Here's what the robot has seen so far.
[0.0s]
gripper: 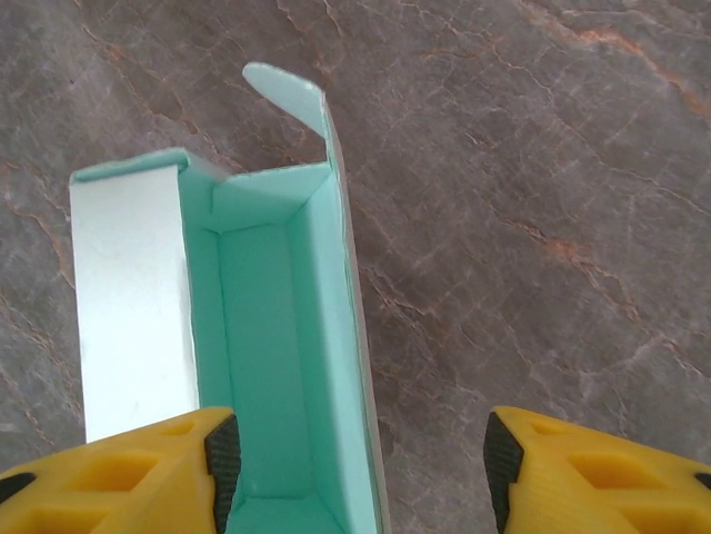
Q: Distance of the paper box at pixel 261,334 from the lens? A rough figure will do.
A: 23 centimeters
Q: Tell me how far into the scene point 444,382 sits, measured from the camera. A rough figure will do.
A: 22 centimeters
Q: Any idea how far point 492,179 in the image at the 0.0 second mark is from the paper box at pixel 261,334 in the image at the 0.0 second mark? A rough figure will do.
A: 14 centimeters
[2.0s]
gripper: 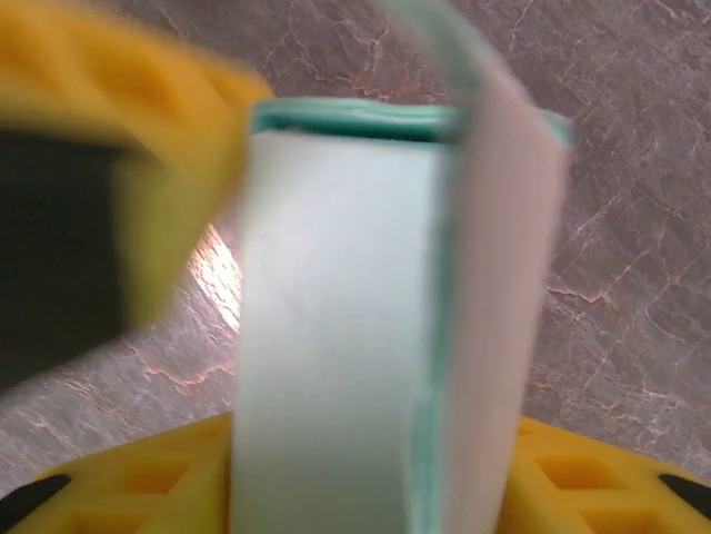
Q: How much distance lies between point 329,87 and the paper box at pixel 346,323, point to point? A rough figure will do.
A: 12 centimeters
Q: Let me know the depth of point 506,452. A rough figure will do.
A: 7 centimeters
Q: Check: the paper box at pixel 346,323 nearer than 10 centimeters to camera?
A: yep
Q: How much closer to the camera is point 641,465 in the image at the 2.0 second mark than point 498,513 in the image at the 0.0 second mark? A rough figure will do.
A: 2 centimeters
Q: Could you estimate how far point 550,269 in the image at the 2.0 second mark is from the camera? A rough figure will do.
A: 15 centimeters
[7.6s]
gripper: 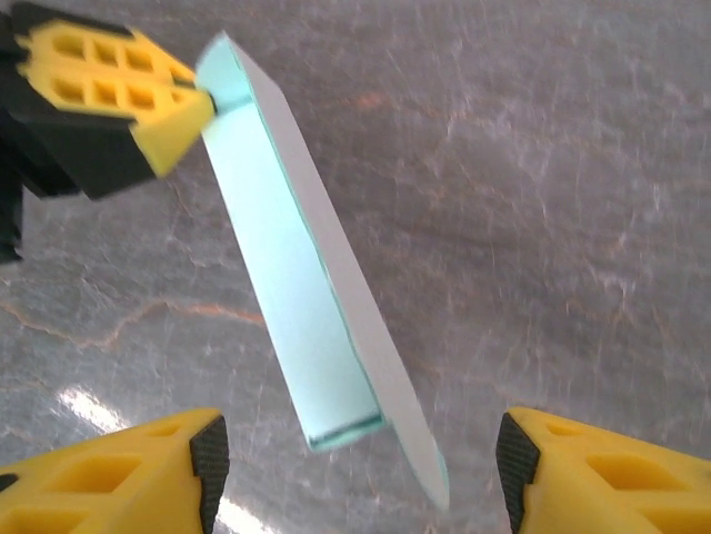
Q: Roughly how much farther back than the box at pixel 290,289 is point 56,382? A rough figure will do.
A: 9 centimeters
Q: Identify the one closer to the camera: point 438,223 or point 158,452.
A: point 158,452
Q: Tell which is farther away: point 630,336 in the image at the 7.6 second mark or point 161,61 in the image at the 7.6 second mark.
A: point 630,336 in the image at the 7.6 second mark
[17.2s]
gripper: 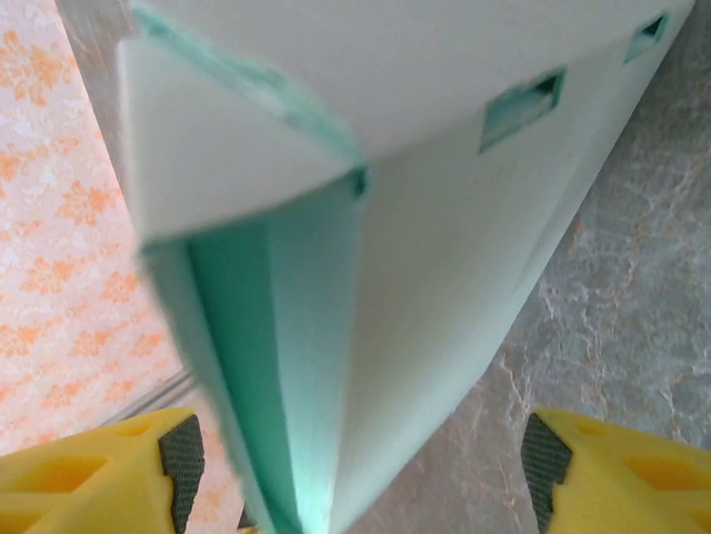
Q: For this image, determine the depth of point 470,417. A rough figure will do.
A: 22 centimeters
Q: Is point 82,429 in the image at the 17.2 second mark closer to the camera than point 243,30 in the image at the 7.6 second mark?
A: nope
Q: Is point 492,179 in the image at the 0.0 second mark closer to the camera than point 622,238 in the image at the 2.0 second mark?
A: nope
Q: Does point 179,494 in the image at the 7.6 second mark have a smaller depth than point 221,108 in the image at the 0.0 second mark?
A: yep
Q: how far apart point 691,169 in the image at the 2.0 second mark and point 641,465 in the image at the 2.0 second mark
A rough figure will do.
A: 12 centimeters
